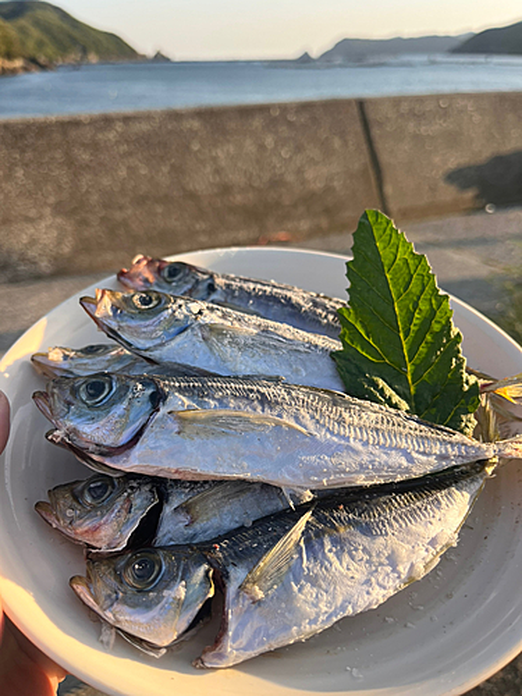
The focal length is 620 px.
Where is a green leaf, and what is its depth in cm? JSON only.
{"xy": [402, 330], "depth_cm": 21.6}
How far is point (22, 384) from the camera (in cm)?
21.7
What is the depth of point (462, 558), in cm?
19.1
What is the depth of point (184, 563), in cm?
16.2
